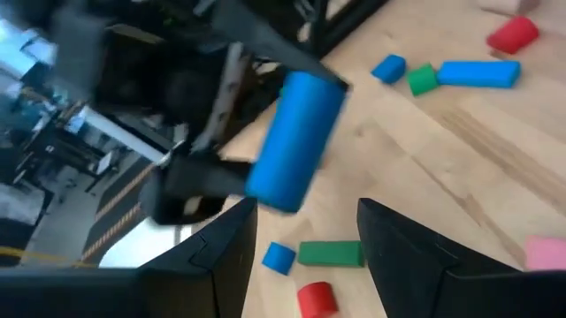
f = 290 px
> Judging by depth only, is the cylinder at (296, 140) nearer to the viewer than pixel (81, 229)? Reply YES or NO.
YES.
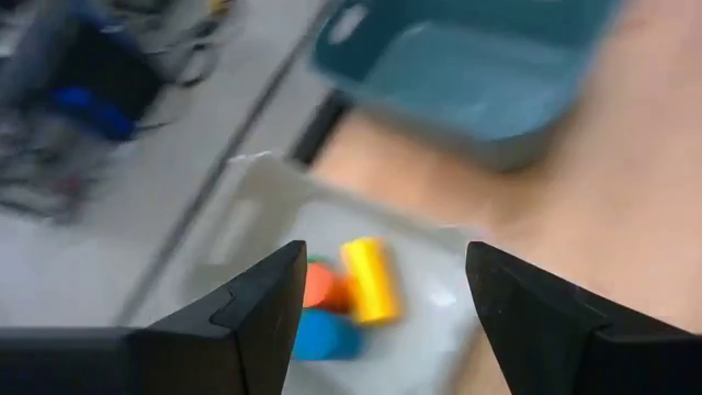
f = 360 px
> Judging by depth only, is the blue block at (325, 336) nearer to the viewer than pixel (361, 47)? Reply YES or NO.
YES.
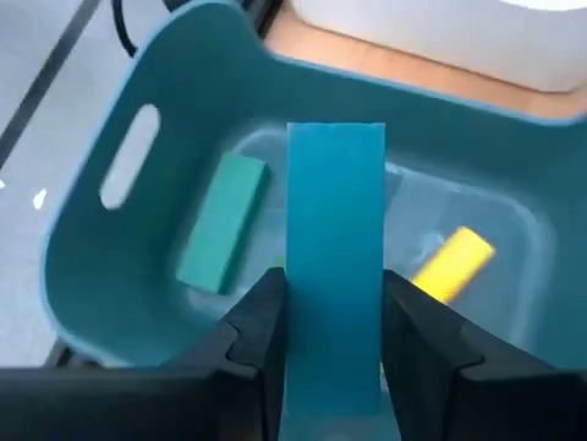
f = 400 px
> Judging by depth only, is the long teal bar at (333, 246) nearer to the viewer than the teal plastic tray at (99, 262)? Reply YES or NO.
YES.
